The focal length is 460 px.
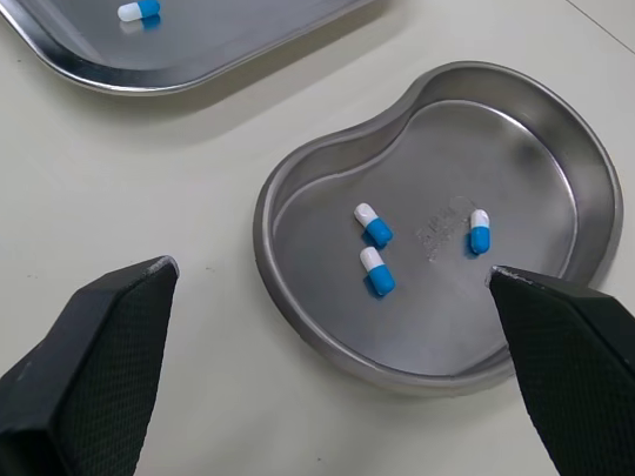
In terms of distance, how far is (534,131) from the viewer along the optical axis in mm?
241

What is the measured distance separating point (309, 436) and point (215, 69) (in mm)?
146

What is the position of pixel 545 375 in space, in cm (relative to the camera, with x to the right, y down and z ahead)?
(4.0, 2.4, 8.2)

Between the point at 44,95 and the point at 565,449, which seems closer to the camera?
the point at 565,449

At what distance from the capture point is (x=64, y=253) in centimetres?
16.6

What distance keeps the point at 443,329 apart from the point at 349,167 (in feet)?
0.260

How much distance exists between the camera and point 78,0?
21.9cm

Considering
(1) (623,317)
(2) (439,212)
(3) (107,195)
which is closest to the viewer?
(1) (623,317)

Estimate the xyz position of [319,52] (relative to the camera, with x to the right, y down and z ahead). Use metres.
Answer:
(0.001, -0.097, 0.239)

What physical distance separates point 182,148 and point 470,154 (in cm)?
13.8

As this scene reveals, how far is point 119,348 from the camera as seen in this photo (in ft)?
0.224

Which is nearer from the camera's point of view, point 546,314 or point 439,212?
point 546,314

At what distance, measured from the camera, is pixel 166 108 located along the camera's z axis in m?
0.202

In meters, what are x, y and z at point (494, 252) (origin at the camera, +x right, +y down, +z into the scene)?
(0.080, 0.006, 0.211)

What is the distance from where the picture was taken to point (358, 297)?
181mm

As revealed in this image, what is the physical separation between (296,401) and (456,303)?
0.262ft

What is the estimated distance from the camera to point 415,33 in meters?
0.264

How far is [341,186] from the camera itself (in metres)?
0.202

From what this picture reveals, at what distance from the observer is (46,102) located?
7.58 inches

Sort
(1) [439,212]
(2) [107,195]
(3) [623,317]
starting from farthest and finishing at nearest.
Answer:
(1) [439,212], (2) [107,195], (3) [623,317]

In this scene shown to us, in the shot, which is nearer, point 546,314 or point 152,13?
point 546,314

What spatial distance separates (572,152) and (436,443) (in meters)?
0.159

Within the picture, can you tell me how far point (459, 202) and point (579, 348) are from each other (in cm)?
15.0
